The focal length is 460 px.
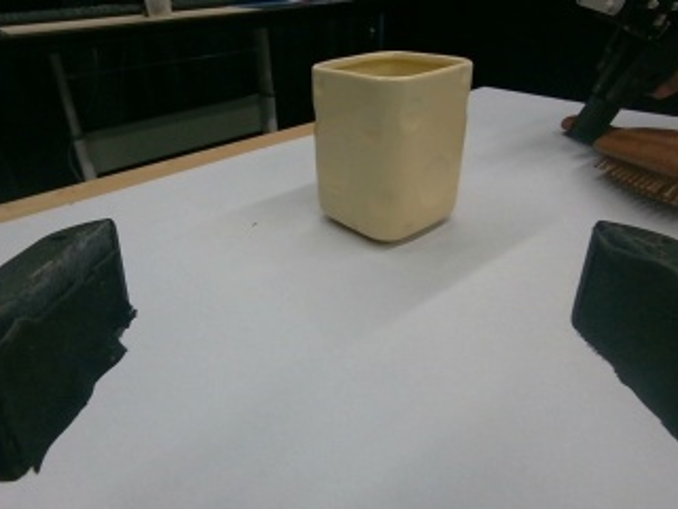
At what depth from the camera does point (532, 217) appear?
0.352 m

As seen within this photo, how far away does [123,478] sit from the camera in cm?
17.2

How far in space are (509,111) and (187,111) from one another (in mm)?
1425

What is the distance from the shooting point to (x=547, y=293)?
270 mm

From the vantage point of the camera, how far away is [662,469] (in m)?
0.177

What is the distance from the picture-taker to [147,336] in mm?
242

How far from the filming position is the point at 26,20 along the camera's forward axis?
113.2cm

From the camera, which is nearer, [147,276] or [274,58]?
[147,276]

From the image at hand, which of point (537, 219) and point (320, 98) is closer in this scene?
point (320, 98)

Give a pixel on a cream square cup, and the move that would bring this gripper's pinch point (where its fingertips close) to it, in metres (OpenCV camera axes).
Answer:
[390,143], offset (0.031, -0.061, 0.167)

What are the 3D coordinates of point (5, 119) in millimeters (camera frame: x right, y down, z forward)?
(-1061, -428, 1403)

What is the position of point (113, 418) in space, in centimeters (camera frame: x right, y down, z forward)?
(-9.9, 7.2, 19.6)

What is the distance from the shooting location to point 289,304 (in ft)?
0.870

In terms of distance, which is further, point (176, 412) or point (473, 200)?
point (473, 200)

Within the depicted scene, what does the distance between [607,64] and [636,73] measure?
1.57 inches

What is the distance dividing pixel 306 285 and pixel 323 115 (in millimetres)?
111

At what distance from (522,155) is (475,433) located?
0.343 meters

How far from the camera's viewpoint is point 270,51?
1779 mm
